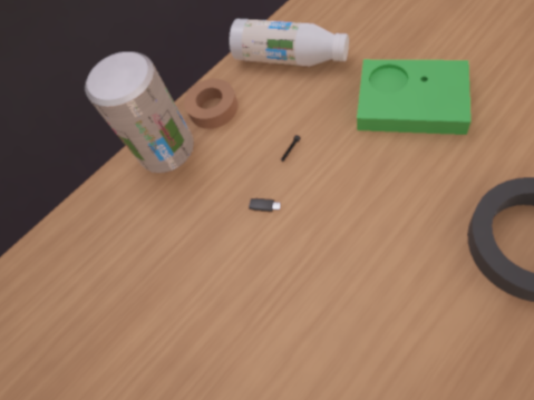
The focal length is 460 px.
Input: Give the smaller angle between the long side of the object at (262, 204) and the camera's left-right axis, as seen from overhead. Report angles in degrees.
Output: 11
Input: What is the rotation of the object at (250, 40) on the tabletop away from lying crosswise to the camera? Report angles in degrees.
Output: 16
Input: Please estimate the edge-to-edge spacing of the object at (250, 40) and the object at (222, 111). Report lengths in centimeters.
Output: 3.7
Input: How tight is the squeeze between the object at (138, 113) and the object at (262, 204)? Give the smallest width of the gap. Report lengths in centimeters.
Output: 9.2
